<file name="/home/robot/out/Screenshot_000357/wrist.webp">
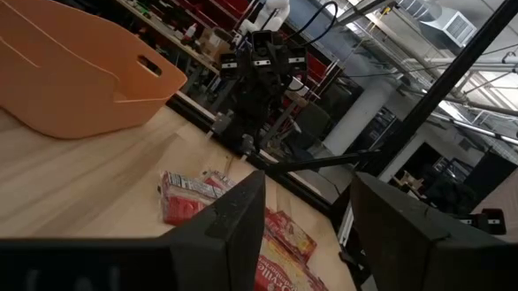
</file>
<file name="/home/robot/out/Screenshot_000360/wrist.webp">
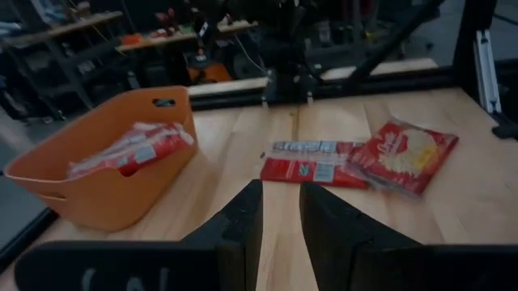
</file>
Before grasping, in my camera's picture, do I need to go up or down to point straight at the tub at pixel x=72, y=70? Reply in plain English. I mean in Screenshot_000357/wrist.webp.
Up, toward the tub at pixel x=72, y=70.

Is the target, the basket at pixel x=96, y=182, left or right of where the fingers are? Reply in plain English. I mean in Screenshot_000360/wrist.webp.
Left, I think.

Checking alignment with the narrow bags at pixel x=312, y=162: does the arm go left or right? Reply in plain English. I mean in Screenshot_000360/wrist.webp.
Right, no doubt.

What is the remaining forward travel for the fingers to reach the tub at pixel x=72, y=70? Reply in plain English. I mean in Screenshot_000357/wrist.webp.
24.7cm in the pointing direction.

